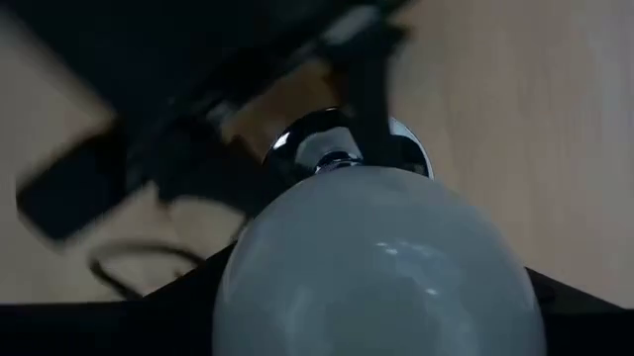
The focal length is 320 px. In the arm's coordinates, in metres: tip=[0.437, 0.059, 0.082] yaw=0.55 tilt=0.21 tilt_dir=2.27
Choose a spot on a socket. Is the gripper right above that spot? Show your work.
Socket: at (342, 148)
Going straight down, the gripper lands at: (352, 234)
Error right in the picture ≈ -0.002 m
Error up in the picture ≈ 0.026 m
Picture right, in the arm's axes = (cos(yaw), sin(yaw)) = (cos(0.55), sin(0.55)) = (0.853, 0.523)
Picture up, in the arm's axes = (-sin(yaw), cos(yaw)) = (-0.523, 0.853)
Move = error right · picture right + error up · picture up = -0.002 · (0.853, 0.523) + 0.026 · (-0.523, 0.853) = (-0.015, 0.021) m
Target = tip + move = (0.437, 0.059) + (-0.015, 0.021) = (0.422, 0.080) m
Length of the move = √((-0.015)² + 0.021²) = 0.026 m
Lined up (within 0.02 m)? 0.026 ≥ 0.02, so no
